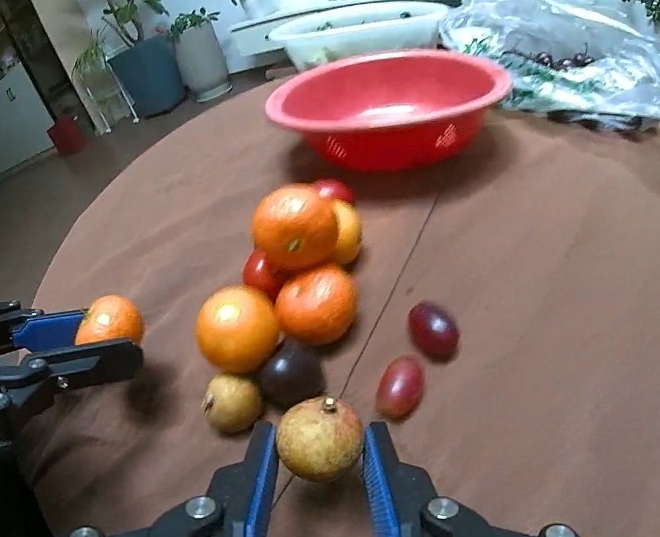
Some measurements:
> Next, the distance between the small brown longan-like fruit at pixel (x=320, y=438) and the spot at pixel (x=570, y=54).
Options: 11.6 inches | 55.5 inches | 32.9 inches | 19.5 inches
19.5 inches
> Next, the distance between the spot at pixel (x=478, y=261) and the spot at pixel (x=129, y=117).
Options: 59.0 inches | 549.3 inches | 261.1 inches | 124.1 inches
124.1 inches
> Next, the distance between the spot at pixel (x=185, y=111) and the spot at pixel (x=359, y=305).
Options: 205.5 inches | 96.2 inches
96.2 inches
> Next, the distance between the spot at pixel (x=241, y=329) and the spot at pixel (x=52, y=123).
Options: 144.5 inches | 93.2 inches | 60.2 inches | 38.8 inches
144.5 inches
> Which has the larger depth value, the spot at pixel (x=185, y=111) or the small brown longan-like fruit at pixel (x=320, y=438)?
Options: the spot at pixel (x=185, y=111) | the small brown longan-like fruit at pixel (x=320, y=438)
the spot at pixel (x=185, y=111)
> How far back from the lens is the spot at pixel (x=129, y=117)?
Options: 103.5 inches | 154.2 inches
103.5 inches
